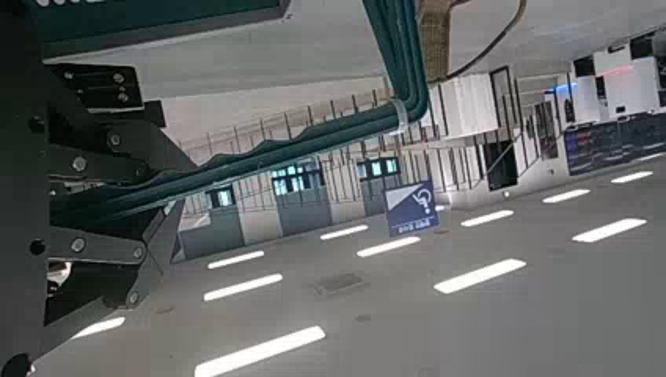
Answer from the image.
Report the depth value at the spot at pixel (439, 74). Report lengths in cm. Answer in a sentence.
The spot at pixel (439, 74) has a depth from the camera of 176.8 cm.
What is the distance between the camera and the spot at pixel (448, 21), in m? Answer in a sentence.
The distance from the camera to the spot at pixel (448, 21) is 1.669 m.
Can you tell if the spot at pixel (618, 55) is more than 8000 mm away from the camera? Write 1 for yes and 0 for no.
0
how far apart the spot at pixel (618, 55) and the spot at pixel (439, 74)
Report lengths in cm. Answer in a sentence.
The distance separating the spot at pixel (618, 55) and the spot at pixel (439, 74) is roughly 509.6 cm.
